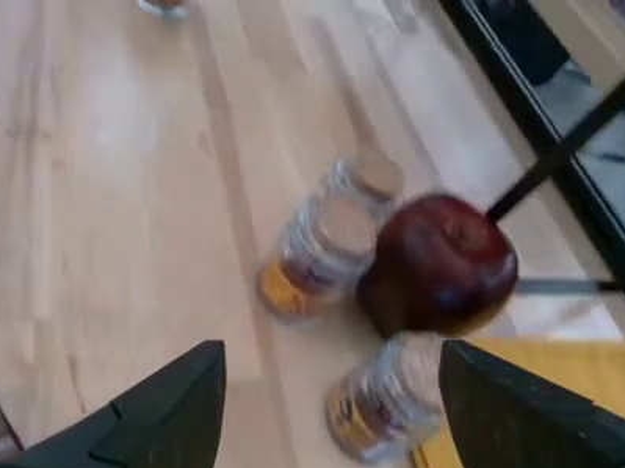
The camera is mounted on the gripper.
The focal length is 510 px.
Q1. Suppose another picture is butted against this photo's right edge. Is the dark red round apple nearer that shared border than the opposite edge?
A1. yes

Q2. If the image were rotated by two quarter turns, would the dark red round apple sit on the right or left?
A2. left

